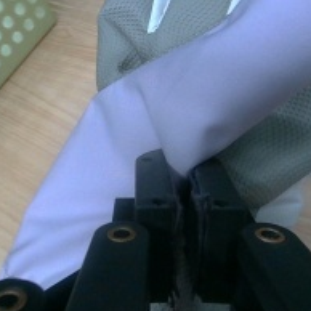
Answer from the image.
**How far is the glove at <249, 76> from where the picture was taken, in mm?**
84mm

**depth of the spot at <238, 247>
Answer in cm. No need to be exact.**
7cm

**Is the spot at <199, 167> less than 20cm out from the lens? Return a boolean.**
true

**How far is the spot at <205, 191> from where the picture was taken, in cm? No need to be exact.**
8cm

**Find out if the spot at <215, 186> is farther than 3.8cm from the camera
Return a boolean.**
true

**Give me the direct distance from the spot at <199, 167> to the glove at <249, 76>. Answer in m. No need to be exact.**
0.03m

